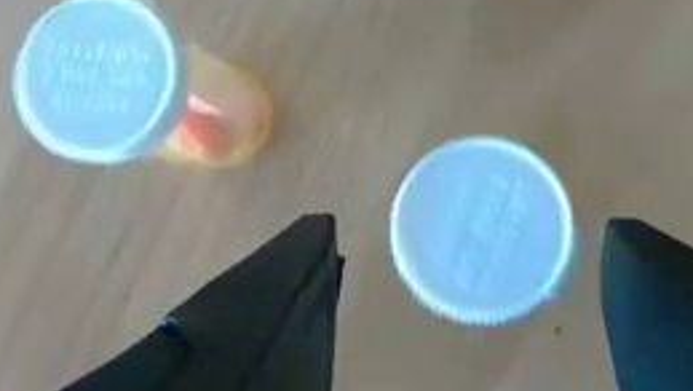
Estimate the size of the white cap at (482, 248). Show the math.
Actual span ≈ 2.7 cm
Endpoints: (482, 137), (482, 325)
Span in pixels = 325 - 137 = 188 px
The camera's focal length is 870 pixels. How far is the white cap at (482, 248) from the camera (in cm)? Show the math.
Depth = focal length * actual span / span in pixels = 870 * 2.7 / 188 = 12.5 cm
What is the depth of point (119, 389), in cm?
6.3
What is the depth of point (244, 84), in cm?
18.4
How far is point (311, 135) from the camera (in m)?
0.191
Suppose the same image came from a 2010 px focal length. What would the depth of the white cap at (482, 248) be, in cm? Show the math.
Depth = focal length * actual span / span in pixels = 2010 * 2.7 / 188 = 28.9 cm
